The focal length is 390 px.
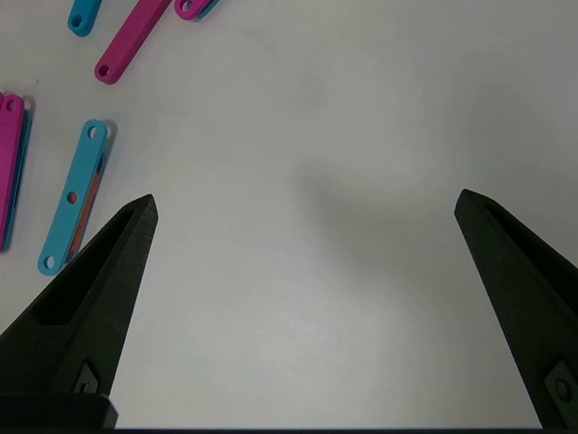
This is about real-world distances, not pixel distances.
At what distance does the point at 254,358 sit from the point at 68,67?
0.871 ft

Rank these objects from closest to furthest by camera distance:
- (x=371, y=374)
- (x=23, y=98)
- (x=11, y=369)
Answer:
(x=11, y=369)
(x=371, y=374)
(x=23, y=98)

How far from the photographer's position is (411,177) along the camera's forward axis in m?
0.24

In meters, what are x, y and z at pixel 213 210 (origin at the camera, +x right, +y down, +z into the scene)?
(-0.052, -0.004, 0.266)

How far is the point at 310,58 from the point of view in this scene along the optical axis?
0.860 ft

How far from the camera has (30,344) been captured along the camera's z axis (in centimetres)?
6.9

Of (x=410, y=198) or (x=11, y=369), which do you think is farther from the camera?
(x=410, y=198)

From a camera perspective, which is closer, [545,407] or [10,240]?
[545,407]

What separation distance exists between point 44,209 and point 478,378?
322 millimetres

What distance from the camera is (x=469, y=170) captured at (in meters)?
0.23

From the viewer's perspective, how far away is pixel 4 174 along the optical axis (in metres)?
0.30

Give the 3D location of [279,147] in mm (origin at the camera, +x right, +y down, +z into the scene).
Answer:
(-6, -46, 260)

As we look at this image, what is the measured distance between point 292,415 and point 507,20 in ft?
0.89

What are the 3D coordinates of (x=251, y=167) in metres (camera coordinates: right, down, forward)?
(-0.025, -0.033, 0.263)

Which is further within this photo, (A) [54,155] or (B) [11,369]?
(A) [54,155]

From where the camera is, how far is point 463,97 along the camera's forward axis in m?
0.24

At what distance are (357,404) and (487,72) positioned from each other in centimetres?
21.3

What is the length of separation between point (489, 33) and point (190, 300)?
252mm

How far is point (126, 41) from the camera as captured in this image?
0.28 meters

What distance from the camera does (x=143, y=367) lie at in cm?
26.7

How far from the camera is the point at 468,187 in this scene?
0.763 feet

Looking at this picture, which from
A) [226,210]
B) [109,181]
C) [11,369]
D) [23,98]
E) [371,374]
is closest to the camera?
[11,369]

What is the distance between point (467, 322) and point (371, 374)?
0.207 feet
